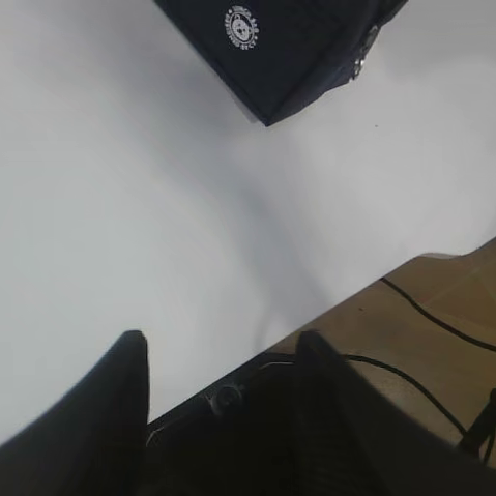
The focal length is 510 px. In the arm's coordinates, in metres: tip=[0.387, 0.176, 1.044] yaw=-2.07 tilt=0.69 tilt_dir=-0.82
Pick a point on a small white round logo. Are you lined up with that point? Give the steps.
Small white round logo: pixel (240, 25)
Where the gripper would land if it went straight down: (119, 375)
Gap right in the picture ~ 0.078 m
Gap up in the picture ~ 0.281 m
Picture right, in the arm's axes = (cos(yaw), sin(yaw)) = (cos(-2.07), sin(-2.07)) = (-0.479, -0.878)
Picture up, in the arm's axes = (-sin(yaw), cos(yaw)) = (0.878, -0.479)
Move = gap right * picture right + gap up * picture up = 0.078 * (-0.479, -0.878) + 0.281 * (0.878, -0.479) = (0.209, -0.203) m
New position = tip + move = (0.387, 0.176) + (0.209, -0.203) = (0.596, -0.027) m
Length of the move = sqrt(0.209**2 + (-0.203)**2) = 0.291 m
Lined up (within 0.02 m)? 0.291 >= 0.02, so no
